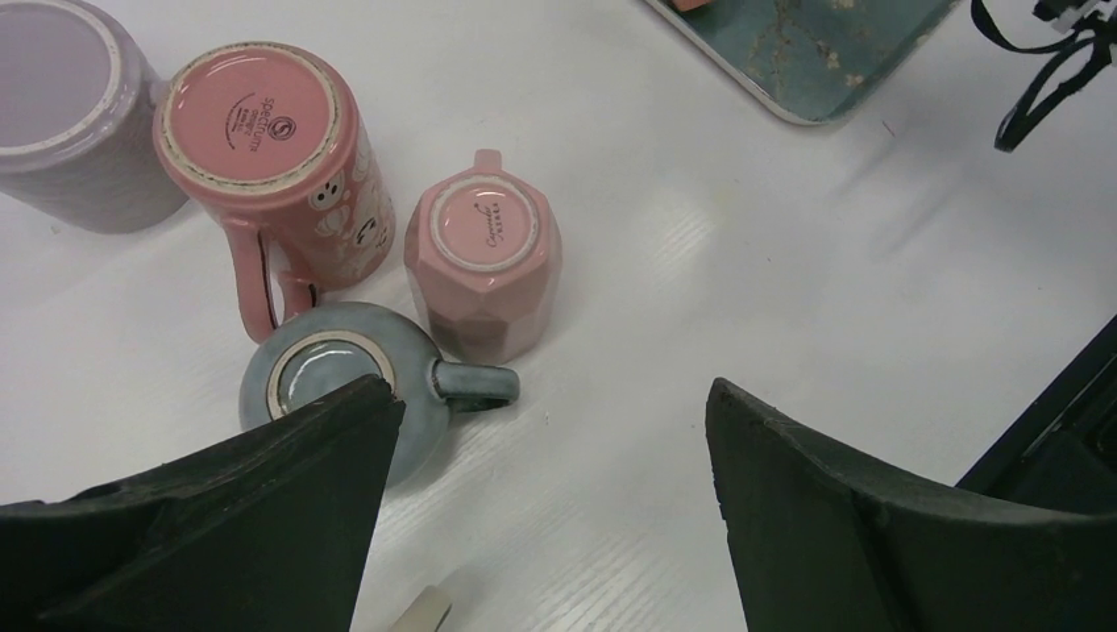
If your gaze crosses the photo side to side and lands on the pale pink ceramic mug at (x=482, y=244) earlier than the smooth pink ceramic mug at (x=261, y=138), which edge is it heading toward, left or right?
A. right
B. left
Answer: B.
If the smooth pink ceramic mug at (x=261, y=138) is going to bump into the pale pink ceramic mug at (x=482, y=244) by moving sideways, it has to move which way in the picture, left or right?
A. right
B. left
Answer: A.
